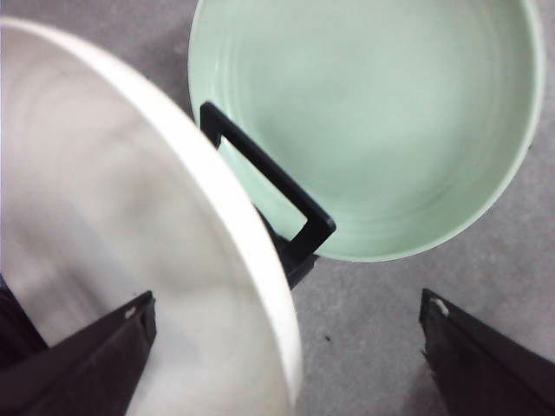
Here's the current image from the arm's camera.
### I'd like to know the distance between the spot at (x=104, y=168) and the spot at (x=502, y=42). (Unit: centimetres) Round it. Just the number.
19

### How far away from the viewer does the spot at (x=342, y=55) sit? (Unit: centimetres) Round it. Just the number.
24

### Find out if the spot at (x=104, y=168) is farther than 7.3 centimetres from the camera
Yes

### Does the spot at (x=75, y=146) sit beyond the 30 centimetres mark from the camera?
No

